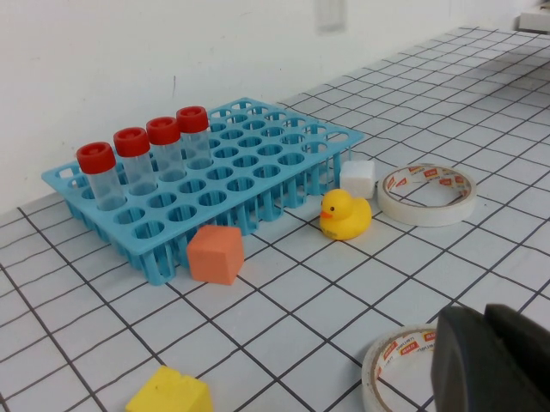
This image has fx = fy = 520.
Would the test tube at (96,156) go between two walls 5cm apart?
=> Yes
